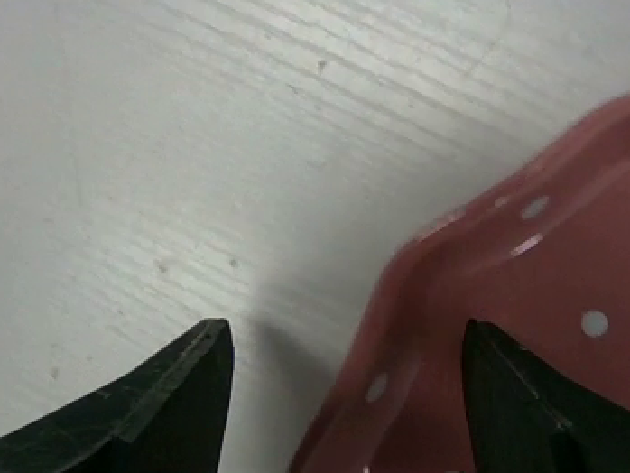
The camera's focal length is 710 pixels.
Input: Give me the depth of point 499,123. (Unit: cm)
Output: It's roughly 15.2 cm from the lens.
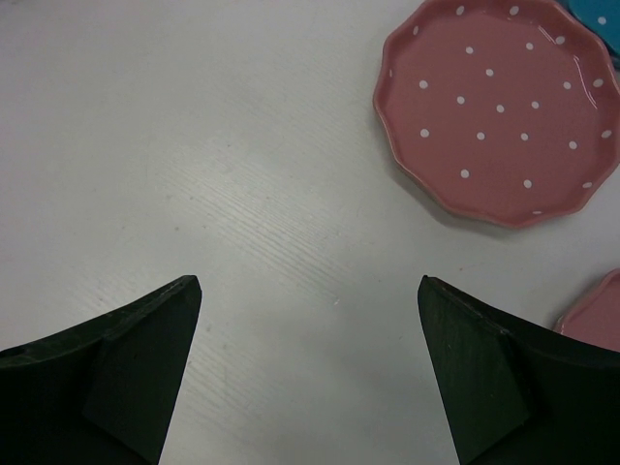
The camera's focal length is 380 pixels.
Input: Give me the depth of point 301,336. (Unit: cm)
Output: It's roughly 27.1 cm from the lens.
